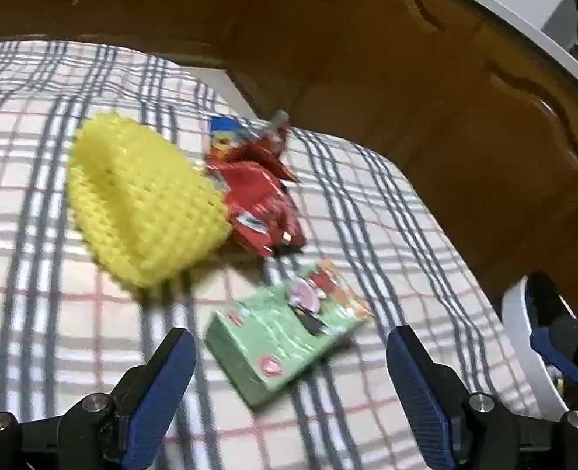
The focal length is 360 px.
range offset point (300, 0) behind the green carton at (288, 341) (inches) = 33.1
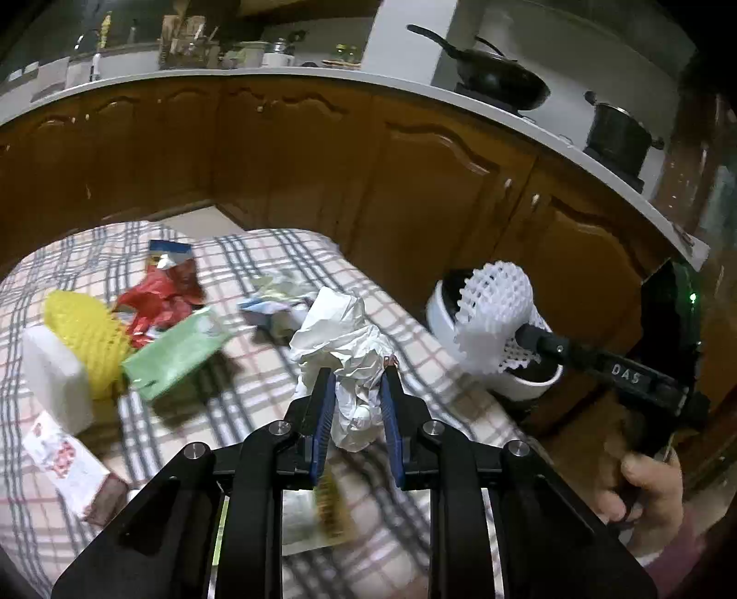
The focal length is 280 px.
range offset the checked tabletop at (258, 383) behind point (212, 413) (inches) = 1.2
